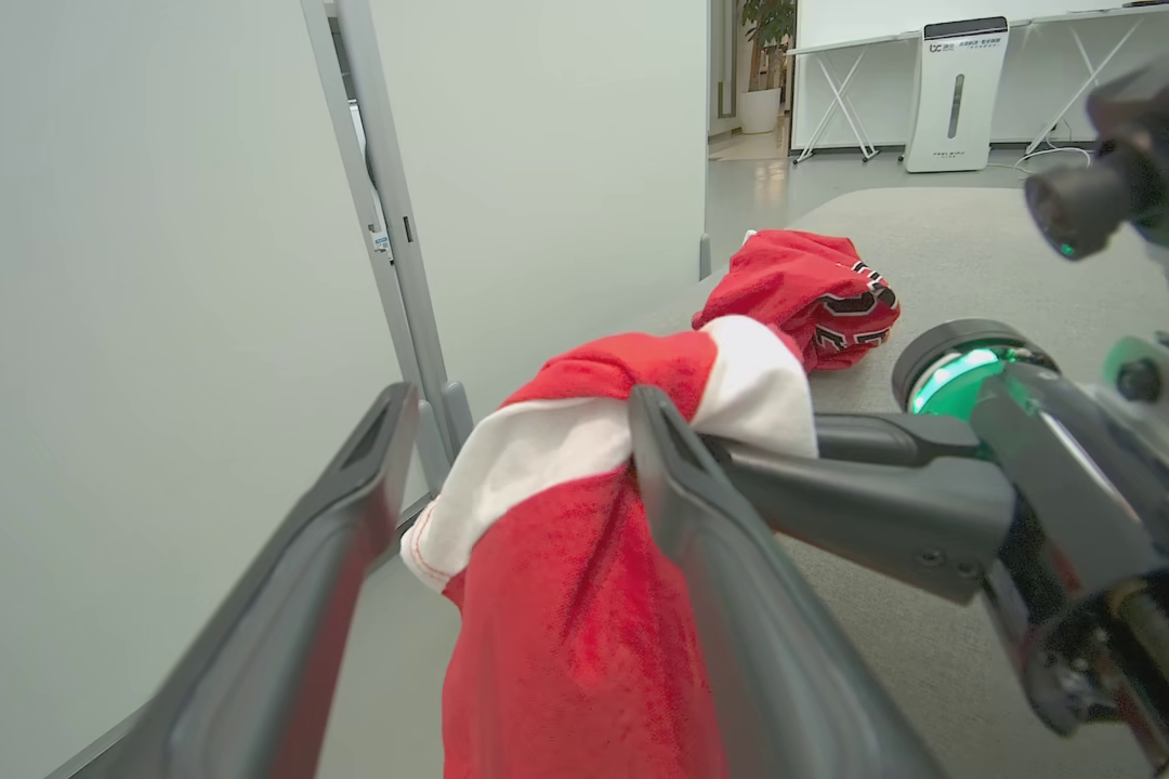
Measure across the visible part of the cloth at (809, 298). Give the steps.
Real span ~ 13.2 cm
Opposite edges: (729, 268), (890, 328)
Span in the image = sqrt((890 - 729)**2 + (328 - 268)**2) = 172 px
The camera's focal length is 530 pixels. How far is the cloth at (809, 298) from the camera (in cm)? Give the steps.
Distance from the camera = focal length * real span / span in the image = 530 * 13.2 / 172 = 40.7 cm
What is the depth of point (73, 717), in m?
0.523
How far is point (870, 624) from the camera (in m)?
0.343
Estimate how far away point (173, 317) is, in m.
0.532
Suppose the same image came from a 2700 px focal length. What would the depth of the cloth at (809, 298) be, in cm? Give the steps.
Distance from the camera = focal length * real span / span in the image = 2700 * 13.2 / 172 = 207.2 cm
